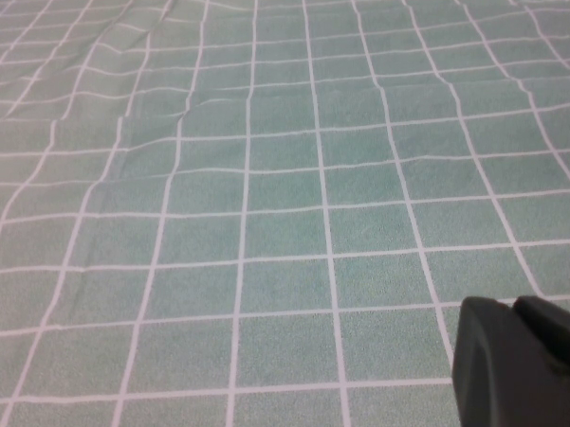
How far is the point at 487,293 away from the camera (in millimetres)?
280

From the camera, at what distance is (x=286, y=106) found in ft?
1.403

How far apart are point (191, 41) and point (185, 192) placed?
0.738 ft

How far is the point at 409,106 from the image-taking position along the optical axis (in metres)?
0.409

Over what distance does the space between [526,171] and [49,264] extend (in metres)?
0.283

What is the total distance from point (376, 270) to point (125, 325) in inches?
5.11

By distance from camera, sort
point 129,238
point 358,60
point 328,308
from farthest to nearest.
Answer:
point 358,60 → point 129,238 → point 328,308

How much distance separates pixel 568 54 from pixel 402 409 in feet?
1.124

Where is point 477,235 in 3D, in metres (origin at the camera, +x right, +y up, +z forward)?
(0.104, -0.012, 0.310)

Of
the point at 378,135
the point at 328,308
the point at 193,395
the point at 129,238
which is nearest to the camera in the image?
the point at 193,395

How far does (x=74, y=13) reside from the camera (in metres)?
0.615

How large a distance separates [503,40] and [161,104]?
0.930 feet

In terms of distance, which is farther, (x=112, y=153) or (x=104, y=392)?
(x=112, y=153)

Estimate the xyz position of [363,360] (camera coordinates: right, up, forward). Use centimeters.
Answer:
(3.5, -6.6, 25.7)

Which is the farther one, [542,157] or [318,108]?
[318,108]

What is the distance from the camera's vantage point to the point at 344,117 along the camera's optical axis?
40.7 cm

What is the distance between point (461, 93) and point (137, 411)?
1.000 feet

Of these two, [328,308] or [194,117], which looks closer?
[328,308]

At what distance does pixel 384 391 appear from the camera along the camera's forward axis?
245mm

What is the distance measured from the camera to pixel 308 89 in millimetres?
446

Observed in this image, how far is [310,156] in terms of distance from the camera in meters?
0.377

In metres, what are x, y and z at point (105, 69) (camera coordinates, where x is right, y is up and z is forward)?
(-0.155, 0.125, 0.498)

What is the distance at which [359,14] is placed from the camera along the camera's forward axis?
547 millimetres
